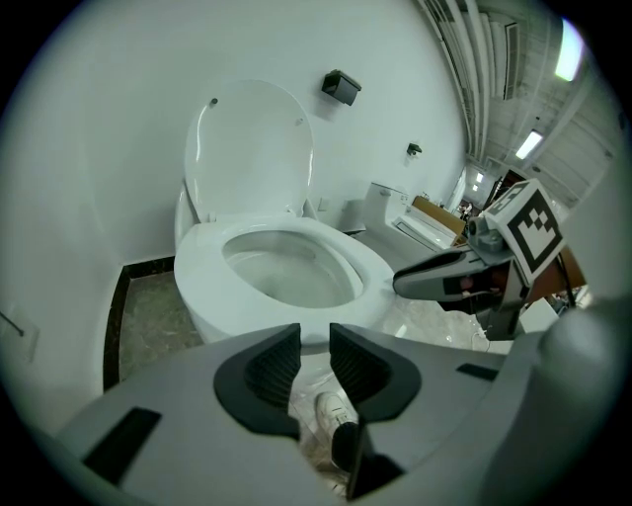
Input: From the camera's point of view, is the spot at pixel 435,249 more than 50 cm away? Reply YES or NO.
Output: YES
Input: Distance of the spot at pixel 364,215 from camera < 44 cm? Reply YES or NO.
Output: NO
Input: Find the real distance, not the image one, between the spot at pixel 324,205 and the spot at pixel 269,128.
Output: 72.0 cm
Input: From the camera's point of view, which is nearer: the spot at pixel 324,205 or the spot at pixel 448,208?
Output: the spot at pixel 324,205
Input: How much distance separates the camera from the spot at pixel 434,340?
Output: 70.5 cm
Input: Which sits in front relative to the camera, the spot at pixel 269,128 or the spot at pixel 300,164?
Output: the spot at pixel 269,128
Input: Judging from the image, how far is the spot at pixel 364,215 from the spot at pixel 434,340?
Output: 98.4 cm
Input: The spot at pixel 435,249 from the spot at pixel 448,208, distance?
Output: 600.8 cm
